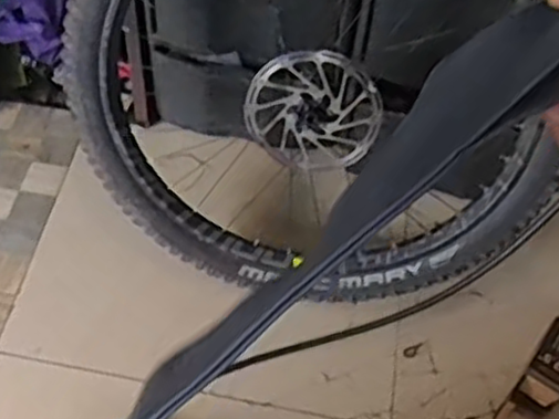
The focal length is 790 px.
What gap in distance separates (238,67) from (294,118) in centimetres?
29.2

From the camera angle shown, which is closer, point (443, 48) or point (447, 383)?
point (443, 48)

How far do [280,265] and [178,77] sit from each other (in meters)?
0.374

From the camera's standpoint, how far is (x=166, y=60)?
1306mm

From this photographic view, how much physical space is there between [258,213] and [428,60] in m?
0.407

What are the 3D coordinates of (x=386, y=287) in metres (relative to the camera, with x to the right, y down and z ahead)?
(0.159, 0.116, 1.194)

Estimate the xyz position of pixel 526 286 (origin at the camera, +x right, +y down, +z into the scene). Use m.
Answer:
(0.390, 0.122, 1.286)

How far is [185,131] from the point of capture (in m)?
1.385

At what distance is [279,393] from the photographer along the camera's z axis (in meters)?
1.161

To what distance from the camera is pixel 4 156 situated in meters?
1.384

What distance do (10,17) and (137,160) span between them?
37.2 centimetres

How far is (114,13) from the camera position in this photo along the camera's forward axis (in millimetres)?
1000

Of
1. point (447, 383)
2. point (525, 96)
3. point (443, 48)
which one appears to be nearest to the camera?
point (525, 96)

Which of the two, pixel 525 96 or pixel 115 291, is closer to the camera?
pixel 525 96

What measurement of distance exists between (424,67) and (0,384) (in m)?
0.763

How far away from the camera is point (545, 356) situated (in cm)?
113.5

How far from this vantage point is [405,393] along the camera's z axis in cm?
117.3

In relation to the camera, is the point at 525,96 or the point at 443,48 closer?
the point at 525,96

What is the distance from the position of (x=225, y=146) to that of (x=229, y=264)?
239mm

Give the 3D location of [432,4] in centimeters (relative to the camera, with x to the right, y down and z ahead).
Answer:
(20.9, -28.2, 108.4)

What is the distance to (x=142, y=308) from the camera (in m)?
1.217

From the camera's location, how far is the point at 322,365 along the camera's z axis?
3.909 feet

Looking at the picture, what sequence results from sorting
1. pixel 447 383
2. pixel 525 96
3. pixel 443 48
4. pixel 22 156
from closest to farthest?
1. pixel 525 96
2. pixel 443 48
3. pixel 447 383
4. pixel 22 156
